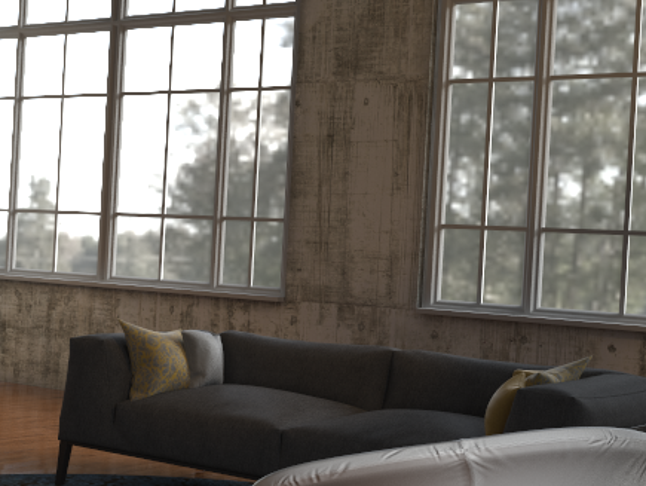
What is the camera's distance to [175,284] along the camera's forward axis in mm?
10840

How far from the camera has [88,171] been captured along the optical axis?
1142 centimetres

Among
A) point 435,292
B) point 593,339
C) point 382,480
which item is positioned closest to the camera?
point 382,480

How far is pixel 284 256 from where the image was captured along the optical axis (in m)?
10.3

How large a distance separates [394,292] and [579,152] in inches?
65.2

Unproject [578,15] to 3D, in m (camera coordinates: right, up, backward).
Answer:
(1.70, 1.53, -9.14)

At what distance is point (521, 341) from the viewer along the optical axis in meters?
9.19

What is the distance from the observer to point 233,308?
10463mm

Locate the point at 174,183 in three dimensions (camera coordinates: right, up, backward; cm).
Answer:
(-124, 50, -1091)

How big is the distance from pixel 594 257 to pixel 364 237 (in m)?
1.72

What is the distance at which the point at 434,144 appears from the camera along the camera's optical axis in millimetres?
9630

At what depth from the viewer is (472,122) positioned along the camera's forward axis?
951 centimetres

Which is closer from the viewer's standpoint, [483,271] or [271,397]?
[271,397]

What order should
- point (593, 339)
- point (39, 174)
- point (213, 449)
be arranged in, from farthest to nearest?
point (39, 174), point (593, 339), point (213, 449)

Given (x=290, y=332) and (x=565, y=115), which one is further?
(x=290, y=332)

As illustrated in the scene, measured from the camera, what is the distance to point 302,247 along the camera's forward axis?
1015 centimetres

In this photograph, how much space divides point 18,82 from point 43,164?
83 cm

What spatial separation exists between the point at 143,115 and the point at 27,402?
8.56 feet

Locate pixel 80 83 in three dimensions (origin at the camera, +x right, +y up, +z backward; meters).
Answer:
(-2.14, 1.41, -11.50)

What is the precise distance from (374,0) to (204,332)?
3.44m

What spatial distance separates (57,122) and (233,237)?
87.7 inches

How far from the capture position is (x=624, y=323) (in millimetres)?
8867
